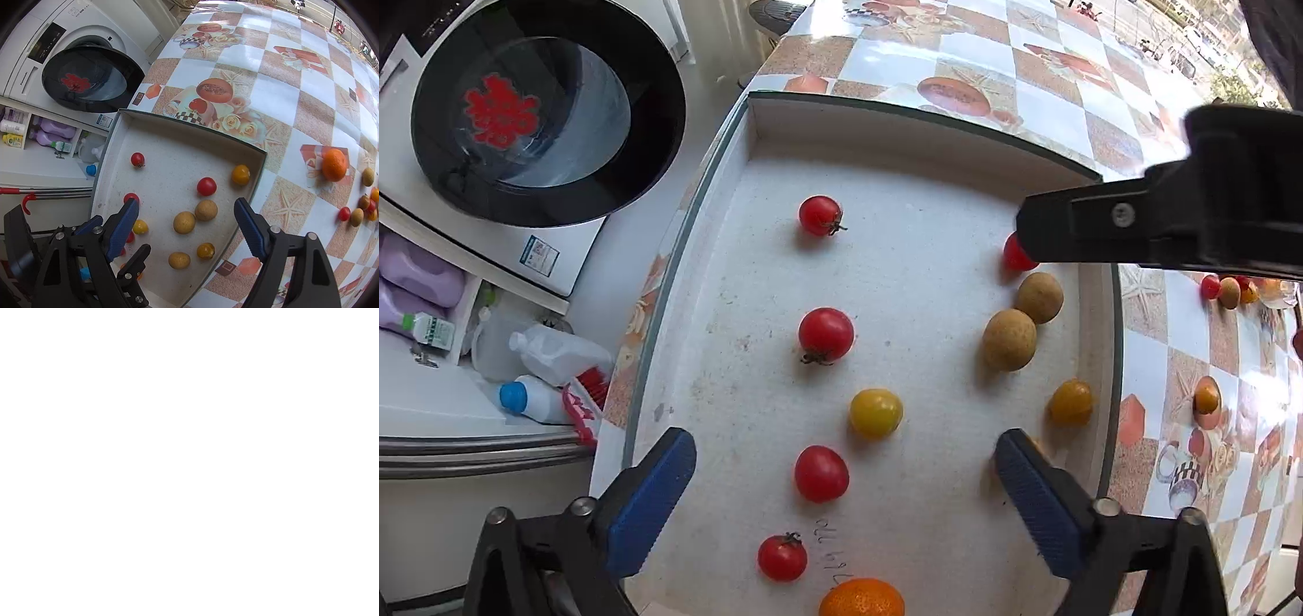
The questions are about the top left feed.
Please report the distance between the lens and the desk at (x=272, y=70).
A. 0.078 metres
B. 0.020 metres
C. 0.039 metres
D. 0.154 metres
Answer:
D. 0.154 metres
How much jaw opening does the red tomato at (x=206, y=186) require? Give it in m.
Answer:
0.023 metres
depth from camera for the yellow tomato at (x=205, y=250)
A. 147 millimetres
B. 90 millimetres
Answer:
A. 147 millimetres
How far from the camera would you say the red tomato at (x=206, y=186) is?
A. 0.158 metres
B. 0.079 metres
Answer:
A. 0.158 metres
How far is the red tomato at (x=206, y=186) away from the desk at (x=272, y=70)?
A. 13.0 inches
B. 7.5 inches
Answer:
B. 7.5 inches
